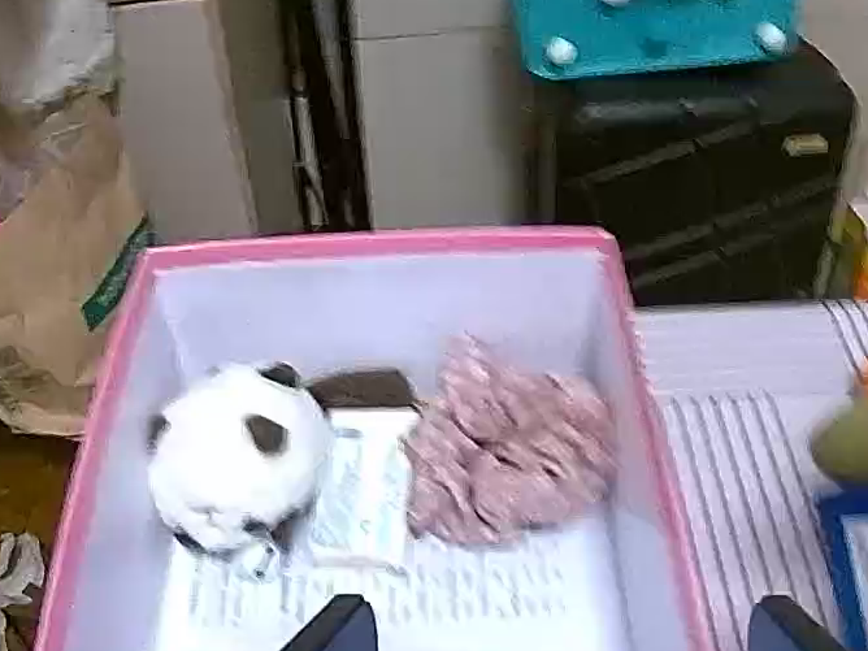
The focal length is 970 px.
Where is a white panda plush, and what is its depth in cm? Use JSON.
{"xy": [238, 452], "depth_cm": 35.4}
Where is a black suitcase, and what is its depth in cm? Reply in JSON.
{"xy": [693, 173], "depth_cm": 97.5}
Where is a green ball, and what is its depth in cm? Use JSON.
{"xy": [864, 442], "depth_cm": 42.6}
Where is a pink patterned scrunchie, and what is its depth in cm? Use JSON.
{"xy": [511, 433], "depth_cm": 40.6}
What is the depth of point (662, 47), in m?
0.926
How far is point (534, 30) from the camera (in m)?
0.887
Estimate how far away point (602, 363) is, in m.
0.404
